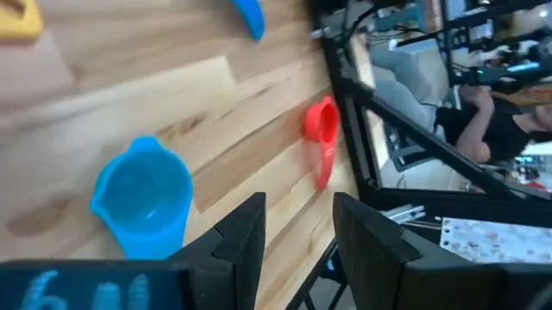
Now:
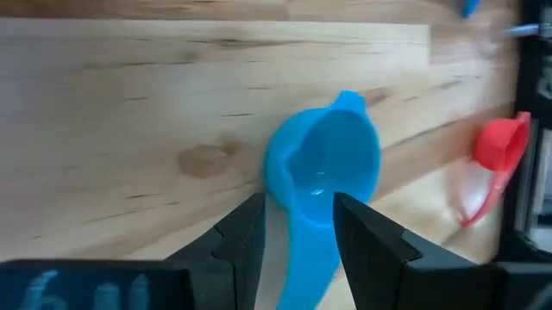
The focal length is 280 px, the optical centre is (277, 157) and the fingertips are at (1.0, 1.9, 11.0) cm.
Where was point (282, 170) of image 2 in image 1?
[99, 210]
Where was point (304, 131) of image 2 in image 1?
[107, 177]
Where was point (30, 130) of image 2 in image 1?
out of view
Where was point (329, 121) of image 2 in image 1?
[133, 162]
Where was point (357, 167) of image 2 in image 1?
[172, 187]
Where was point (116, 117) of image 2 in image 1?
out of view
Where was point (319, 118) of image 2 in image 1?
[118, 164]
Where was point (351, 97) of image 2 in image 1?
[142, 142]
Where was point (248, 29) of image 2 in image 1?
[44, 112]
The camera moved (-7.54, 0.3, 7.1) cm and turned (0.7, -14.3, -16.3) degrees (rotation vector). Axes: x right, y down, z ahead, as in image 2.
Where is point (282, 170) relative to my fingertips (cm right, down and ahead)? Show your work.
Match in image 1: (99, 210)
Lens distortion: small
With the camera's turn undone = (99, 210) rotated by (-0.7, 14.3, 16.3) degrees = (177, 170)
Parallax in x = 177 − 282 = -105 px
Pixels from centre = 177 − 277 = -100 px
Depth = (focal length × move right − pixels from centre × move ahead) ÷ parallax = (280 × (-7.54) − (-100) × 7.1) ÷ (-105) = (-2111.2 − (-710)) ÷ (-105) = -1401.2 ÷ (-105) = 13.3 cm
Right of the camera = (x − centre x) × depth ÷ focal length = (282 − 277) × 13.3 ÷ 280 = 0.2 cm
Down from the camera = (y − centre y) × depth ÷ focal length = (170 − 157) × 13.3 ÷ 280 = 0.6 cm
Offset = (right, down, depth) − fingertips = (0.2, 0.6, 13.3) − (1.0, 1.9, 11.0) = (-0.8, -1.3, 2.3) cm
Would closing now pinch that exact spot? no
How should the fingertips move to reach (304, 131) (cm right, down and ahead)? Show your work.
Match in image 1: (107, 177)
Lens distortion: small
With the camera's turn undone = (107, 177) rotated by (-0.7, 14.3, 16.3) degrees = (191, 144)
Parallax in x = 191 − 304 = -113 px
Pixels from centre = 191 − 277 = -86 px
Depth = (focal length × move right − pixels from centre × move ahead) ÷ parallax = (280 × (-7.54) − (-86) × 7.1) ÷ (-113) = (-2111.2 − (-610.6)) ÷ (-113) = -1500.6 ÷ (-113) = 13.3 cm
Right of the camera = (x − centre x) × depth ÷ focal length = (304 − 277) × 13.3 ÷ 280 = 1.3 cm
Down from the camera = (y − centre y) × depth ÷ focal length = (131 − 157) × 13.3 ÷ 280 = -1.2 cm
Offset = (right, down, depth) − fingertips = (1.3, -1.2, 13.3) − (1.0, 1.9, 11.0) = (0.3, -3.1, 2.3) cm
Would closing now pinch that exact spot? no
